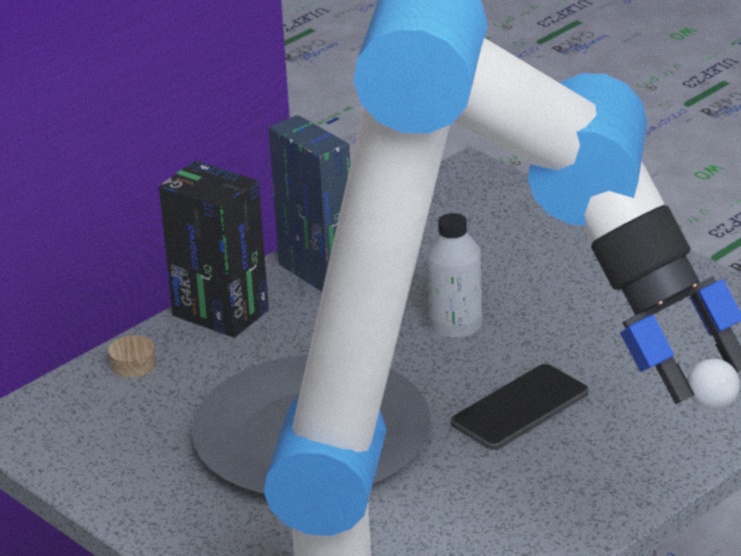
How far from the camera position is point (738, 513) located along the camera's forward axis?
3491 mm

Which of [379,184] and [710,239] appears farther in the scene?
[710,239]

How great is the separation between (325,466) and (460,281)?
0.557 meters

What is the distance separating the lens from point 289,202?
270.2 centimetres

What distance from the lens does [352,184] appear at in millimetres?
1959

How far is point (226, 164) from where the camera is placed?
125.76 inches

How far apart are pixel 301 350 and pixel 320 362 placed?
57.9 cm

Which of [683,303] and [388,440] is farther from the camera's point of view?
[683,303]

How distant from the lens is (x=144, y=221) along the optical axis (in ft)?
10.263

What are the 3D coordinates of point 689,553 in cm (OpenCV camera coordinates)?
(44.0, 38.0, 342.3)

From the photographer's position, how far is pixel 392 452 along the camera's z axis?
8.055 feet

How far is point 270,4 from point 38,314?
0.490 metres

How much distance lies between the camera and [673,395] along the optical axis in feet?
6.626

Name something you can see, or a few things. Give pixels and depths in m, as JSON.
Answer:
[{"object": "box", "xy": [214, 247], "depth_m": 2.602}, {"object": "cylinder", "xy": [131, 356], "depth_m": 2.600}]

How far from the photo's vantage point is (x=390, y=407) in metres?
2.522

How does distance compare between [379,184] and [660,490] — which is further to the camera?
[660,490]

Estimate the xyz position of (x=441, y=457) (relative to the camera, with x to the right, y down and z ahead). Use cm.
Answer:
(7.0, 17.8, 246.4)

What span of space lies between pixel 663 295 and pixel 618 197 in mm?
87
